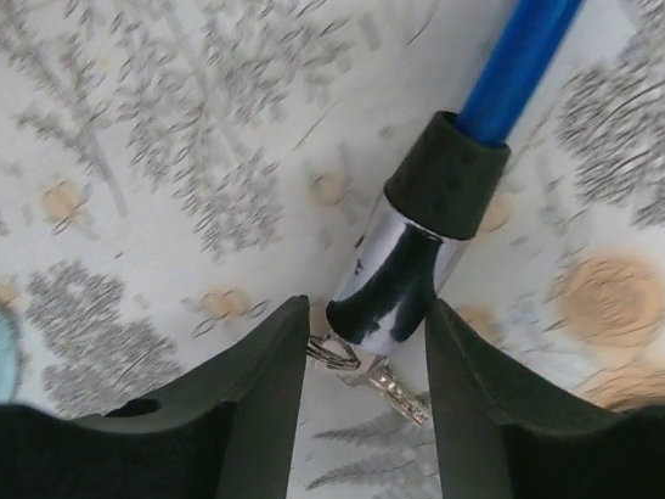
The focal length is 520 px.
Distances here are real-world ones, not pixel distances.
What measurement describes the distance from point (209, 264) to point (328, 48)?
7.7 cm

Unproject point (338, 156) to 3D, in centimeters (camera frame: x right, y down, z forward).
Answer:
(0.2, -2.5, 13.9)

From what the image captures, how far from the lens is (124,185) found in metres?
0.17

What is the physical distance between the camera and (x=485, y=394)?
78 millimetres

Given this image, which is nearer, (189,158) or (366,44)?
(366,44)

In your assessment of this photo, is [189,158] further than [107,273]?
No

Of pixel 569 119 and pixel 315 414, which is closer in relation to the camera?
pixel 569 119

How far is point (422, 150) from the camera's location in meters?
0.12

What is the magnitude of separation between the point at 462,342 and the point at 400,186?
0.130ft

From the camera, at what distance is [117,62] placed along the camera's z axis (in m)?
0.15

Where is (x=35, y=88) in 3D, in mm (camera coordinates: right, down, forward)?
(-87, -47, 159)

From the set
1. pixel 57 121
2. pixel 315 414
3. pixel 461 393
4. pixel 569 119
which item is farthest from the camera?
pixel 315 414

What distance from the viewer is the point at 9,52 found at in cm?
15.6

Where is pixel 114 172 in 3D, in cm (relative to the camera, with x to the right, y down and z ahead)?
(-6.6, -2.4, 16.4)

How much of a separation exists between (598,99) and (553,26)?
0.070 ft

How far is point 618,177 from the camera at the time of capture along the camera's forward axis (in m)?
0.12

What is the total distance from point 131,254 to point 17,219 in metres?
0.04

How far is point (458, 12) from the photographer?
0.377 feet

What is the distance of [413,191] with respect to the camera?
0.12m

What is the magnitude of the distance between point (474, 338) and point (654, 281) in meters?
0.06

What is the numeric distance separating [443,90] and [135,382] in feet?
0.51

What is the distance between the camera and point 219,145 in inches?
5.84

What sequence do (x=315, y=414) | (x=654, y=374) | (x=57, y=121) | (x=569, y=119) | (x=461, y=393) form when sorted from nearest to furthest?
(x=461, y=393) → (x=569, y=119) → (x=654, y=374) → (x=57, y=121) → (x=315, y=414)
